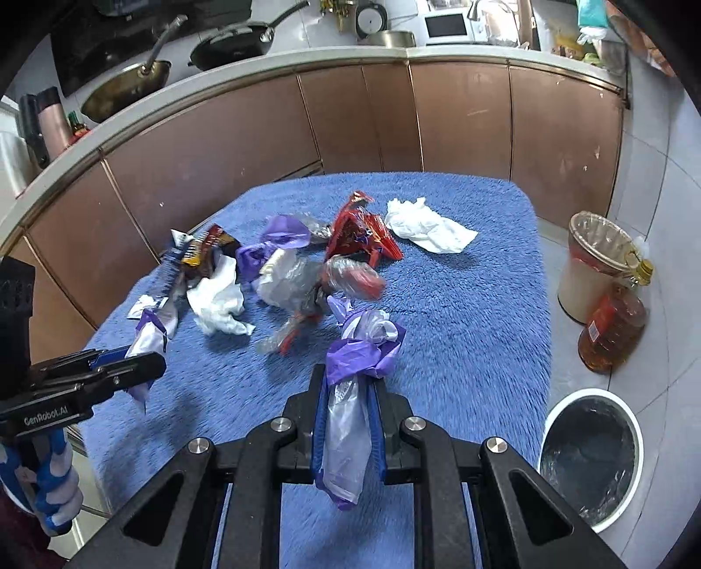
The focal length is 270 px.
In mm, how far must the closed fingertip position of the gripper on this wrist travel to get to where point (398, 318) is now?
110

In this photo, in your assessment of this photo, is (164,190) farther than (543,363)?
Yes

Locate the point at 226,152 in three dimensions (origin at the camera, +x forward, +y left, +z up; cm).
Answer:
(56.1, 30.7, 39.0)

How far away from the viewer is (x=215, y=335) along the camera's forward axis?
260 millimetres

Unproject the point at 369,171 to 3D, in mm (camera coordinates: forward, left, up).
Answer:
(950, -87, 514)

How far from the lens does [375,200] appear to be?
1.265ft

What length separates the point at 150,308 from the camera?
0.812 feet

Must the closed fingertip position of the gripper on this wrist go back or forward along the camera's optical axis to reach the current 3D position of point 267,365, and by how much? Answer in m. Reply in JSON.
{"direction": "forward", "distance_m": 0.093}

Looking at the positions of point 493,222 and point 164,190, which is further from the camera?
point 164,190

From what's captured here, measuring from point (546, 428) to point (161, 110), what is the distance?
3.125 ft

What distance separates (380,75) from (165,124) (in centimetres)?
78.9

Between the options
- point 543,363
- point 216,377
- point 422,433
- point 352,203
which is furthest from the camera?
point 352,203

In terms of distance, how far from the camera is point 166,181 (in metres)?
0.48

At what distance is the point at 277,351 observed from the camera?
224 millimetres

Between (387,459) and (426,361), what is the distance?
0.13 m

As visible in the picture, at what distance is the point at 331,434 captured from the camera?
0.10m

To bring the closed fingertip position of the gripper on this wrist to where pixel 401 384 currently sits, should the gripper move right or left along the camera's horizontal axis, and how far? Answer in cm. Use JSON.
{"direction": "right", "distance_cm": 3.8}

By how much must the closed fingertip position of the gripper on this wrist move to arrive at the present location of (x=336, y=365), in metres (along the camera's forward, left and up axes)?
(-0.022, 0.005, 0.012)

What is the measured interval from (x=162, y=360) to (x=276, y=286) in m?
0.12

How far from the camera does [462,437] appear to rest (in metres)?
0.15

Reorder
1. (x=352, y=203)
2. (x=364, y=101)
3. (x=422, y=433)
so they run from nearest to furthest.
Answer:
(x=422, y=433) < (x=352, y=203) < (x=364, y=101)

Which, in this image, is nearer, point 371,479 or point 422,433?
point 422,433

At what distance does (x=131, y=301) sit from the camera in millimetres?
364

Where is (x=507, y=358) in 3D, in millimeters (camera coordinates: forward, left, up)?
(176, -122, -41)

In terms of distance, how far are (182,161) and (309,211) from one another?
394 mm

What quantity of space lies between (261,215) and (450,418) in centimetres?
43.0

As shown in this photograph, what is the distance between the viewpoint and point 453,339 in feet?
0.66
